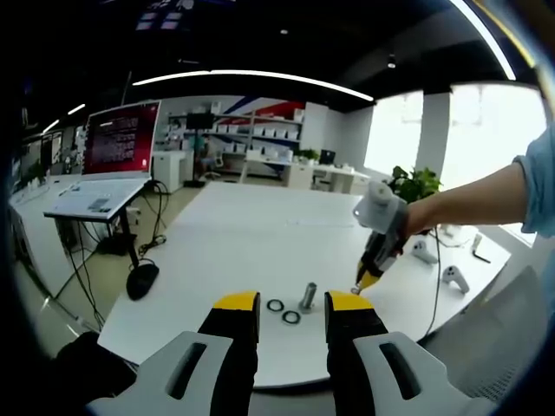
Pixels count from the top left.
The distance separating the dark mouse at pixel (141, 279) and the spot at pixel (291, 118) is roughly 553.2 cm.
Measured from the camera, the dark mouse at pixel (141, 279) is 29.2 cm away.
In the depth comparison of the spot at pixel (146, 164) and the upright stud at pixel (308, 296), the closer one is the upright stud at pixel (308, 296).
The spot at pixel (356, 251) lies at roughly 58.9 cm from the camera.
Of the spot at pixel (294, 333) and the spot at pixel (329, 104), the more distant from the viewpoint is the spot at pixel (329, 104).
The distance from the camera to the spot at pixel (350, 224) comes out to 82.5 cm.
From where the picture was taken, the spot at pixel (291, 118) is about 497.5 cm away.
